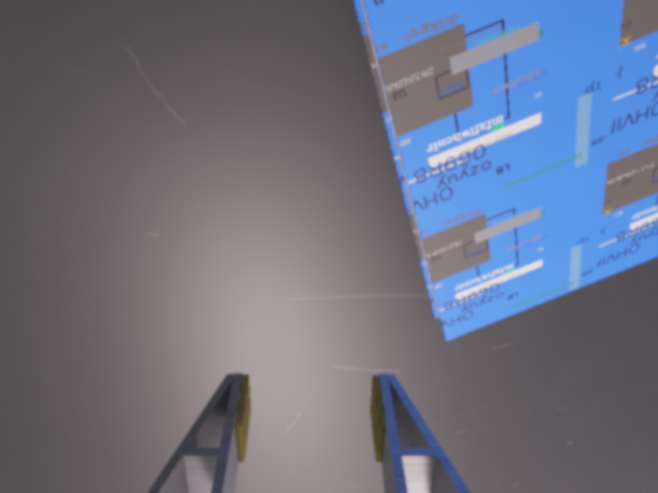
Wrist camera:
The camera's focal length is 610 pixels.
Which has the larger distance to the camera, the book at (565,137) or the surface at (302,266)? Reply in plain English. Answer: Looks like the surface at (302,266).
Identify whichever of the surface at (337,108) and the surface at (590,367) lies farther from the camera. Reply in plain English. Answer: The surface at (590,367) is the more distant one.
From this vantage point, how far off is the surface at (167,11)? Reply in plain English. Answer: That's 5.3 inches.
